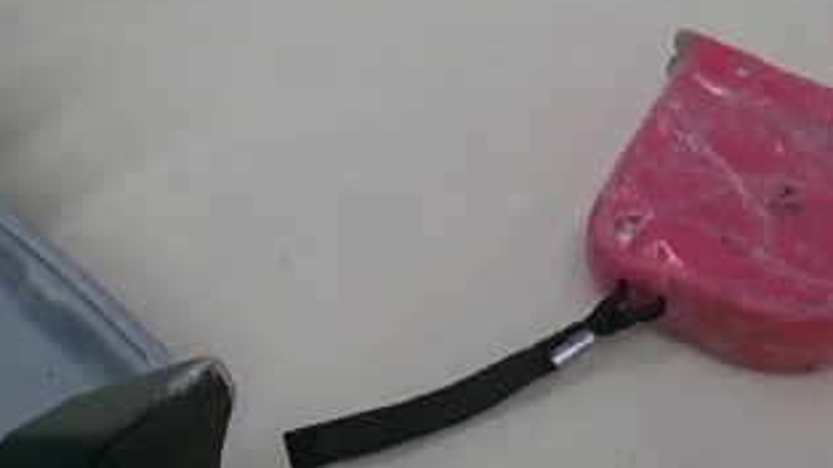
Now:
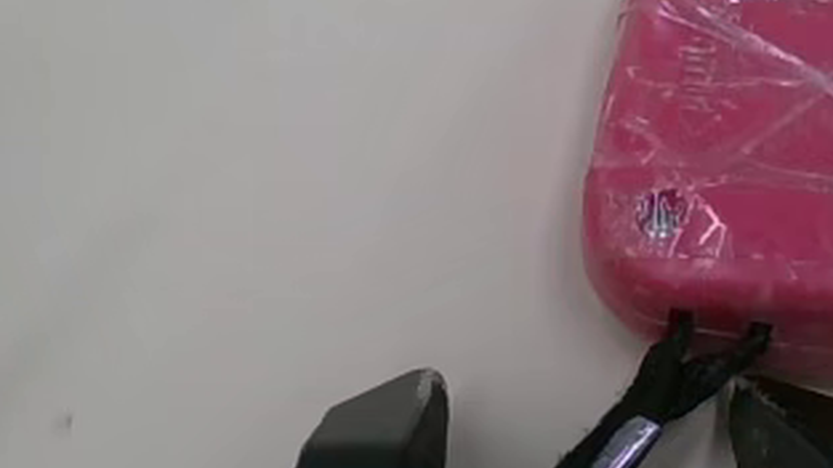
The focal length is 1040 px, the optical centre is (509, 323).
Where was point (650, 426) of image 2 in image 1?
[591, 336]
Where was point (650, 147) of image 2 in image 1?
[632, 192]
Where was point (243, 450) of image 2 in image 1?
[374, 296]
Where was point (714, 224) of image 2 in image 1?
[653, 239]
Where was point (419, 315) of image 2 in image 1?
[488, 251]
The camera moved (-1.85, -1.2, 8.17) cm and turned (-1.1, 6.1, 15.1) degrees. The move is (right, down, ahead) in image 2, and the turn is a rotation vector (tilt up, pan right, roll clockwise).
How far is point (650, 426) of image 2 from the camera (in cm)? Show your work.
Match in image 1: (591, 336)
Lens distortion: small
Without the rotation = (591, 336) rotated by (1.1, -6.1, -15.1) degrees = (479, 309)
Parallax in x = 479 - 650 = -171 px
Pixels from centre = 479 - 509 = -30 px
Depth = (focal length * move right - pixels from centre * move ahead) / parallax = (1040 * (-1.85) - (-30) * 8.17) / (-171) = (-1924 - (-245.1)) / (-171) = -1678.9 / (-171) = 9.8 cm
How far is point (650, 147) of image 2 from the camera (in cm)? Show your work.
Match in image 1: (632, 192)
Lens distortion: small
Without the rotation = (632, 192) rotated by (1.1, -6.1, -15.1) degrees = (481, 160)
Parallax in x = 481 - 650 = -169 px
Pixels from centre = 481 - 509 = -28 px
Depth = (focal length * move right - pixels from centre * move ahead) / parallax = (1040 * (-1.85) - (-28) * 8.17) / (-169) = (-1924 - (-228.76)) / (-169) = -1695.24 / (-169) = 10.0 cm
